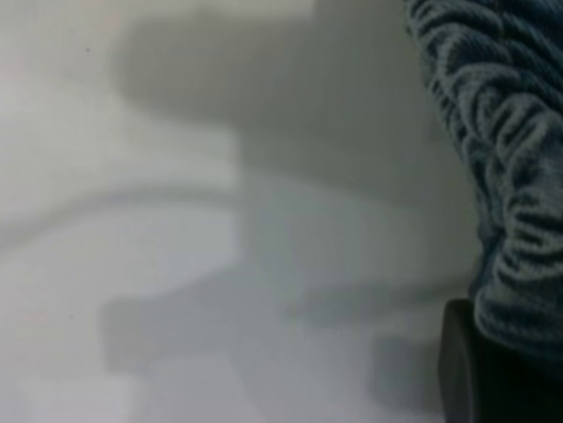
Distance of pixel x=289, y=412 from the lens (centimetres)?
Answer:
around 15.3 centimetres
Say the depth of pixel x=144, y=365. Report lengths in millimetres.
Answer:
around 147 millimetres
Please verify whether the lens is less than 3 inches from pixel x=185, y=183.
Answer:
no
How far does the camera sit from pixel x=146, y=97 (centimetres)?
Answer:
around 14.4 centimetres
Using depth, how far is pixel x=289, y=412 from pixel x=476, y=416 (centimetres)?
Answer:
around 7.7 centimetres
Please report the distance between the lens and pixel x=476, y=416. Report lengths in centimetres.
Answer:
around 8.5 centimetres
